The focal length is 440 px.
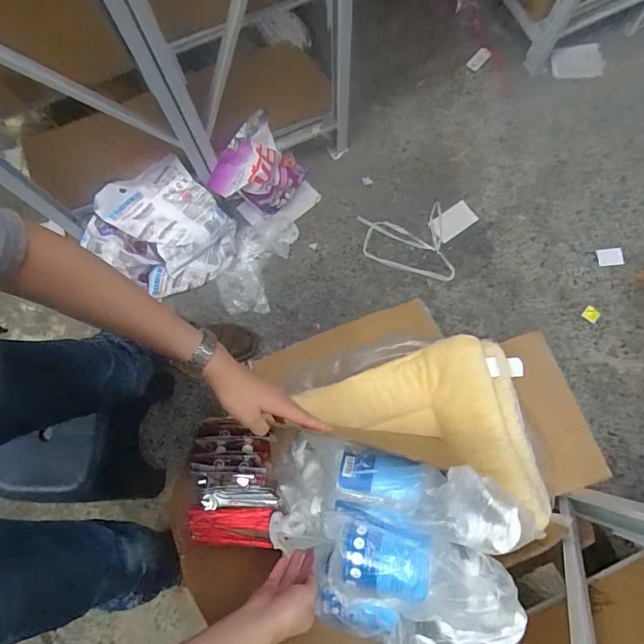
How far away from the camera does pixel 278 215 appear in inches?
50.07

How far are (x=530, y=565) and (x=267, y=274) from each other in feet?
2.942

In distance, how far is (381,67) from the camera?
4.725ft

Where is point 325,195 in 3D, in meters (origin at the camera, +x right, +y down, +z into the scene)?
(0.009, -0.380, 1.314)

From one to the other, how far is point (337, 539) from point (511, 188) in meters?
1.134

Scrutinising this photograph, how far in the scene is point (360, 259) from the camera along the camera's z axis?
124.5cm

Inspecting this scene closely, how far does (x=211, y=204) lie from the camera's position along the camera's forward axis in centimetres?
120.5

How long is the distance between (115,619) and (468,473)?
1.092m

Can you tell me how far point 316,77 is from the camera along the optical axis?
1.138m

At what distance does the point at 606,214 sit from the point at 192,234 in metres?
1.176

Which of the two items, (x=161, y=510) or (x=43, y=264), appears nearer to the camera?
(x=43, y=264)

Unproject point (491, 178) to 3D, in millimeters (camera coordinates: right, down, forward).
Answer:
(502, -424, 1296)

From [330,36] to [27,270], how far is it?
0.956 metres

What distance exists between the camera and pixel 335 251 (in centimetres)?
125.8

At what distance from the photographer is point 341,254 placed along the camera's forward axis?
1.252 metres

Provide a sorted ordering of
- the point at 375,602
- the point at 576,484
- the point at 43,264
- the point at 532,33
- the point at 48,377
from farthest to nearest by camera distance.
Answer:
the point at 532,33, the point at 576,484, the point at 48,377, the point at 375,602, the point at 43,264

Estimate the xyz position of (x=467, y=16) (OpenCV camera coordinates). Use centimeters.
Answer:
(47.0, -98.8, 141.2)

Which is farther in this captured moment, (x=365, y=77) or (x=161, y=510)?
(x=365, y=77)

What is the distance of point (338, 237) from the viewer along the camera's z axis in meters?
1.269

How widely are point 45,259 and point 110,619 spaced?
43.76 inches

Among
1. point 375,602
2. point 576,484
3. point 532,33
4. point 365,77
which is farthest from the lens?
point 365,77

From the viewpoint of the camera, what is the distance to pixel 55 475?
90.3cm

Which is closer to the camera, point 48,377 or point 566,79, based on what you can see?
point 48,377
